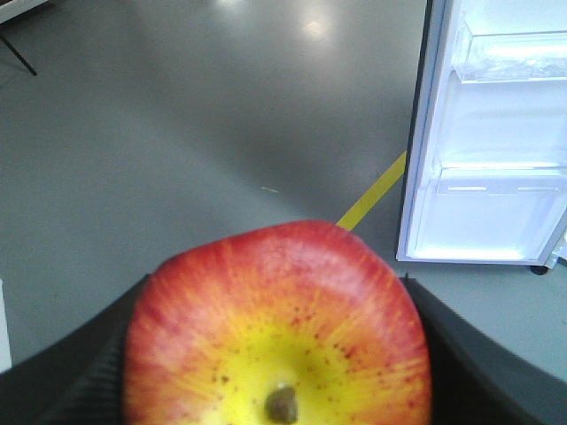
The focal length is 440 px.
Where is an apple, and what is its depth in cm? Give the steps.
Location: (282, 323)
Endpoints: (130, 322), (420, 322)
Apparent span = 420 - 130 = 290 px
Real span ~ 5.9 cm
Distance = focal length * real span / apparent span = 440 * 5.9 / 290 = 9.0 cm
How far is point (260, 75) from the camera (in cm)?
210.0
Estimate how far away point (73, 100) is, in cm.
212.0
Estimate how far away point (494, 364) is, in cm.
7.8
